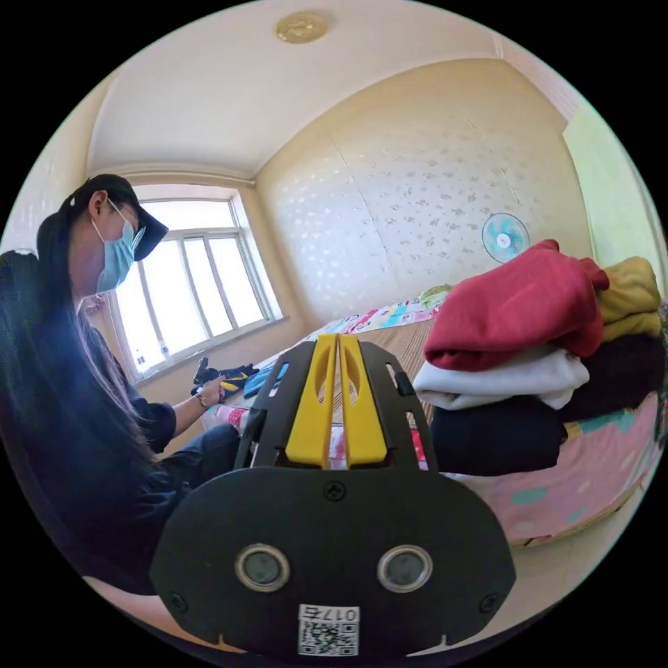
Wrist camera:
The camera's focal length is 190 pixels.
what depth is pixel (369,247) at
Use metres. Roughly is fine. 1.84
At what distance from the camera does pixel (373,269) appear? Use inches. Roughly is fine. 76
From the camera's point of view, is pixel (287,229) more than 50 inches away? Yes.
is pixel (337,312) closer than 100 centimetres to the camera No.
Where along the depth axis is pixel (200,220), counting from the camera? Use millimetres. 1866
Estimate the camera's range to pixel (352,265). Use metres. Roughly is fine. 2.02
